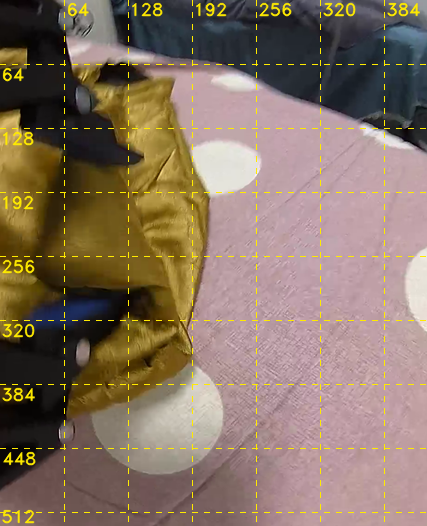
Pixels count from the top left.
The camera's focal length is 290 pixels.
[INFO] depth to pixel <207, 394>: 12.7 centimeters
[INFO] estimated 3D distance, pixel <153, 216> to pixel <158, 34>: 134.4 centimeters
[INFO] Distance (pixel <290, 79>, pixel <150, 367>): 83.0 centimeters
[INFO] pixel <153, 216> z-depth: 16.7 centimeters
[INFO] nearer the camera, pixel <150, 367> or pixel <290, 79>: Pixel <150, 367>
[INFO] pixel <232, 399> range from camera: 12.4 centimeters
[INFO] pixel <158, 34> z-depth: 101.6 centimeters
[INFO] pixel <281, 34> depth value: 57.4 centimeters
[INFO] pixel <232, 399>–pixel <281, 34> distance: 81.7 centimeters
